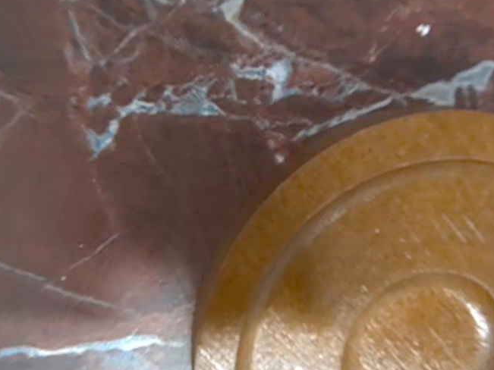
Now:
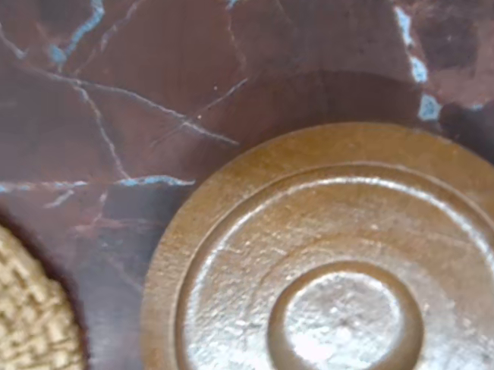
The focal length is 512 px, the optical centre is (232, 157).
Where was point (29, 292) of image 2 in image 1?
out of view
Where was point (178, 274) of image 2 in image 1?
out of view
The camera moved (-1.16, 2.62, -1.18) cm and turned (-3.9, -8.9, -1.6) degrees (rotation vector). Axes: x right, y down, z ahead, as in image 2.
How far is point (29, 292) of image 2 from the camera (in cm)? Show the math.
Match in image 1: out of view, so can't triangulate
Estimated depth ≈ 13.9 cm
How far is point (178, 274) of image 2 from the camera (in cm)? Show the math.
Match in image 1: out of view, so can't triangulate
Estimated depth ≈ 13.1 cm
